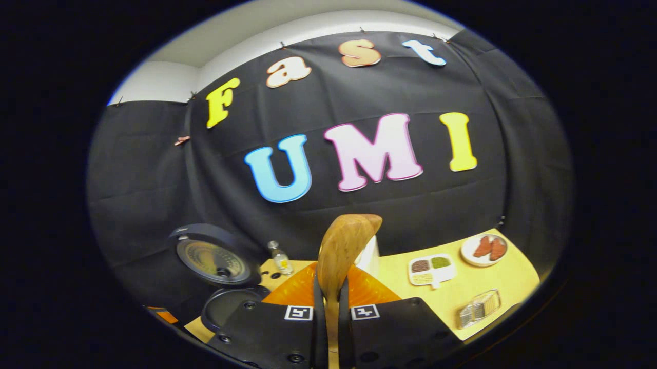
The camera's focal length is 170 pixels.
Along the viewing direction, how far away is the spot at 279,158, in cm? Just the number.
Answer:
69.7
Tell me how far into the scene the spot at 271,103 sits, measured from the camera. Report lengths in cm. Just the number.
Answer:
65.4
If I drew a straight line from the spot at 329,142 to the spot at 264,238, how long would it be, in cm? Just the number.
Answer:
62.2
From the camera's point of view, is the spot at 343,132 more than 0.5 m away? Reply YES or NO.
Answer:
YES
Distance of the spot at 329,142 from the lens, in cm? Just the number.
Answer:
66.4
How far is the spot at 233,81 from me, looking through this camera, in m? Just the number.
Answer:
0.625
